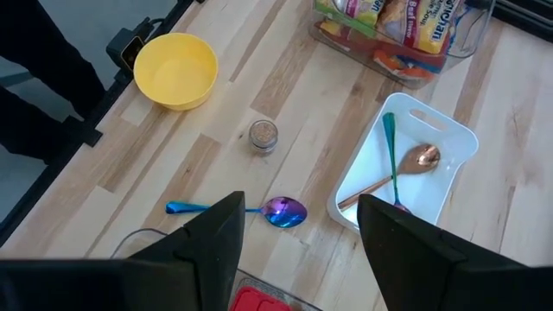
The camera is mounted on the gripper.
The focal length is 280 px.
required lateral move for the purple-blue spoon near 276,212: Left.
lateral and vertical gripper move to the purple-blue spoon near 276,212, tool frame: 1 centimeter left / 16 centimeters down.
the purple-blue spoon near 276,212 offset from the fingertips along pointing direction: 25 centimeters.
